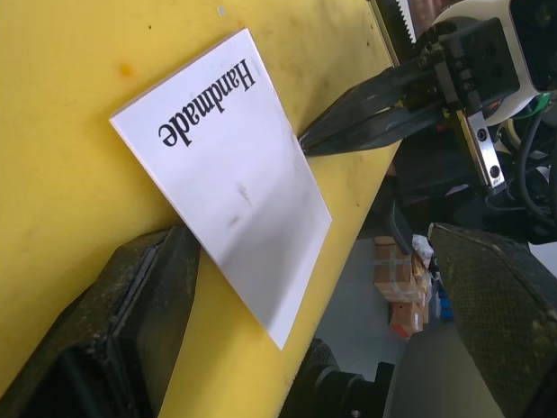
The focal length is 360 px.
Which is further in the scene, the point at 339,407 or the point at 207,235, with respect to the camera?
the point at 339,407

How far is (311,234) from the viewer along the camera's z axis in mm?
144

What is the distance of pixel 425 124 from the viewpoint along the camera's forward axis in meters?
0.17

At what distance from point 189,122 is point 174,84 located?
10 millimetres

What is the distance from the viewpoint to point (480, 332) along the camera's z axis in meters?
0.08

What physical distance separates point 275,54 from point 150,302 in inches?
4.66

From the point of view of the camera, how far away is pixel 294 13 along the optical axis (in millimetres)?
167

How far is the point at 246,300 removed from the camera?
0.10 metres

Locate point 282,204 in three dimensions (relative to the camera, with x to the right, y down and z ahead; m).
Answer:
(0.002, -0.002, 0.127)

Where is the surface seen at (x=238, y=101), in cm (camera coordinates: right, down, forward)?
(-1.3, -3.4, 11.2)

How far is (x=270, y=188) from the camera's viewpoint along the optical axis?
121 mm

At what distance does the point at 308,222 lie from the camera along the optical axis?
0.14m

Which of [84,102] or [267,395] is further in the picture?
[267,395]

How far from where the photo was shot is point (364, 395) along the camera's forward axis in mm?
275

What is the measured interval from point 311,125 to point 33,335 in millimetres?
124

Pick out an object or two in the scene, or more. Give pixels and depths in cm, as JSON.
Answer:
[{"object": "matchbox", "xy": [228, 190], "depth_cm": 10.2}]

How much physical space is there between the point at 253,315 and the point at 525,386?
7.3 cm

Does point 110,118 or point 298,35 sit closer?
point 110,118
